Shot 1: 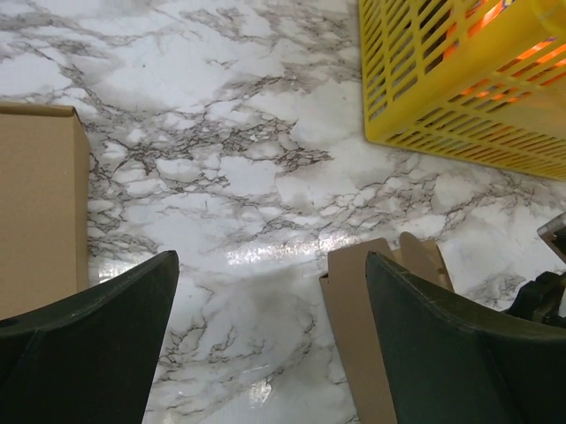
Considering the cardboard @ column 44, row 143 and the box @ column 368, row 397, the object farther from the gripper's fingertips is the box.
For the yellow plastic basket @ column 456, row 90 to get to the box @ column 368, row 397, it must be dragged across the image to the left.
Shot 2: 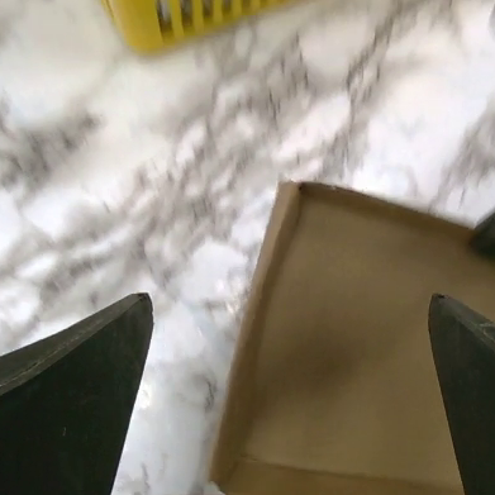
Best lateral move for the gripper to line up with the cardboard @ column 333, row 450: right.
